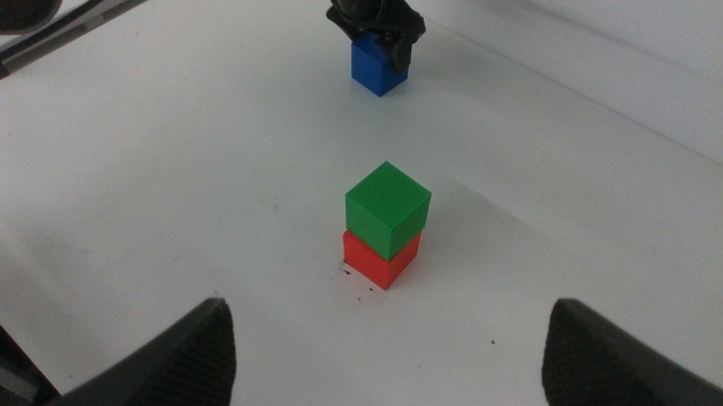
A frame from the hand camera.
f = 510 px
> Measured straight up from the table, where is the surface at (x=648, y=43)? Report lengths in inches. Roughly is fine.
Around 4 inches
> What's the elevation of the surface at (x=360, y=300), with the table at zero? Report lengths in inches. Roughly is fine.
Around 0 inches
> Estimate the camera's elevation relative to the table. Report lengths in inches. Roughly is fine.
Around 17 inches
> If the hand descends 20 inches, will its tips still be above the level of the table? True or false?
False
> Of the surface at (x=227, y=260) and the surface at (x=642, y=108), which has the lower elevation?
The surface at (x=227, y=260)
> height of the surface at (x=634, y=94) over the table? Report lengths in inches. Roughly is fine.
Around 2 inches
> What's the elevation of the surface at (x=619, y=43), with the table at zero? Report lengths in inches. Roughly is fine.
Around 4 inches
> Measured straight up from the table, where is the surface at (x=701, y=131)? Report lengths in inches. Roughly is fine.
Around 2 inches
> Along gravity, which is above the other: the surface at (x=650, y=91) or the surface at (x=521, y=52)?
The surface at (x=650, y=91)
